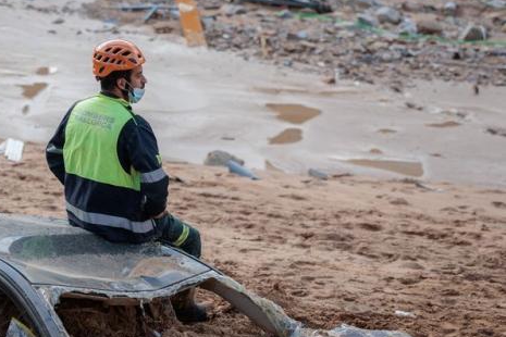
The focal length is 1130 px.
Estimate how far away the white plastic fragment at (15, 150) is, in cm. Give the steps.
Opposite edges: (16, 139), (11, 161)
True size ≈ 25.3 cm
Size in the image = √((16 - 11)² + (161 - 139)²) = 23 px
Distance = focal length × true size / size in the image = 1130 × 25.3 / 23 = 1243.0 cm
